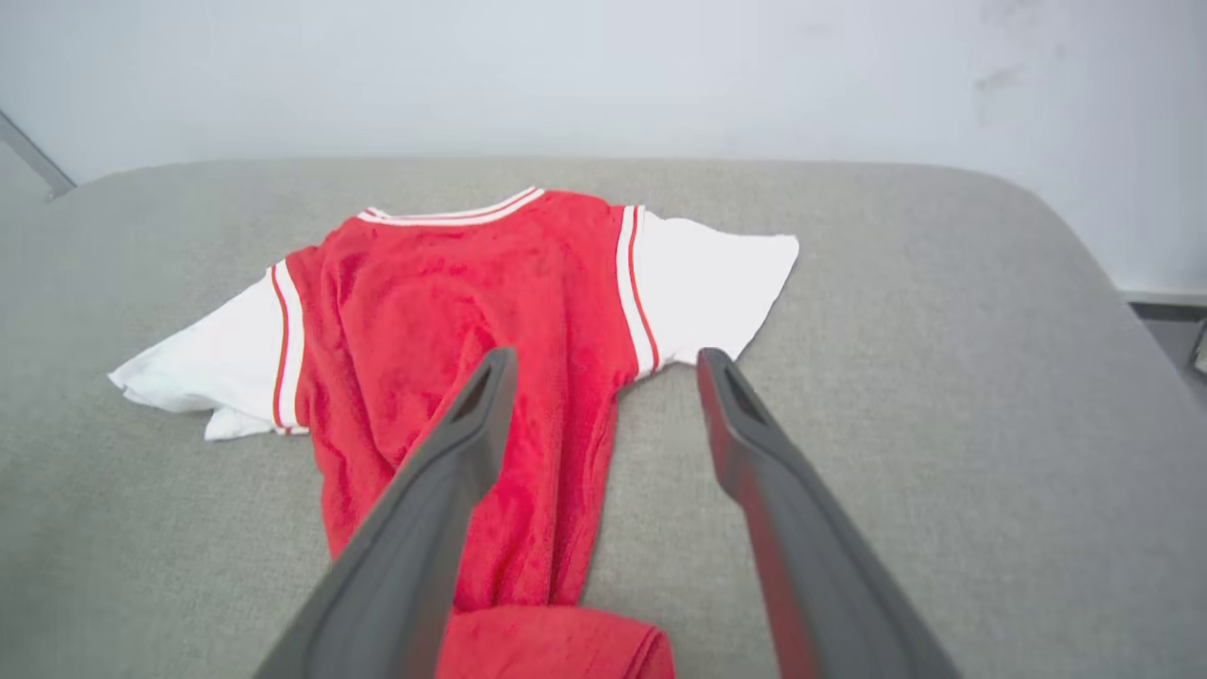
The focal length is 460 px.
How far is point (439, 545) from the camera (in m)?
0.067
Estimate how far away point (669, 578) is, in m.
0.218
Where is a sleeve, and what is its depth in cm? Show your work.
Location: (705, 274)
Edge pixels: (621, 288), (766, 316)
Size in the image = √((766 - 621)² + (316 - 288)²) = 148 px
Real size ≈ 9.7 cm
Depth = focal length × real size / size in the image = 460 × 9.7 / 148 = 30.1 cm
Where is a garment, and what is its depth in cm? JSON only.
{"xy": [333, 356], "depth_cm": 28.8}
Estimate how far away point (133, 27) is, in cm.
55.4
